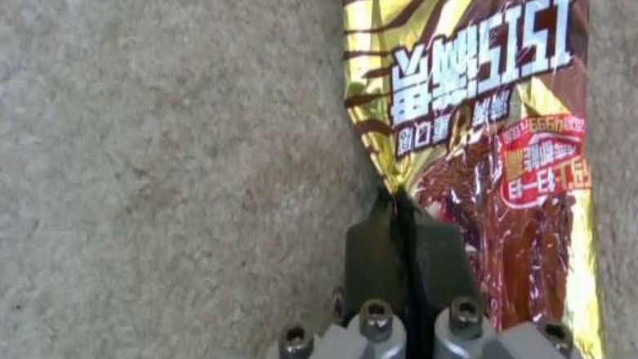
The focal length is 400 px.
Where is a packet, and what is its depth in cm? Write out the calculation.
Pixel: (466, 14)
Endpoints: (363, 143), (584, 138)
Apparent size = √((584 - 363)² + (143 - 138)²) = 221 px
True size ≈ 7.7 cm
Depth = focal length × true size / apparent size = 400 × 7.7 / 221 = 13.9 cm
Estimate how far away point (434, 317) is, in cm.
9.6
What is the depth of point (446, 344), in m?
0.09
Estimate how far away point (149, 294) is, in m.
0.12
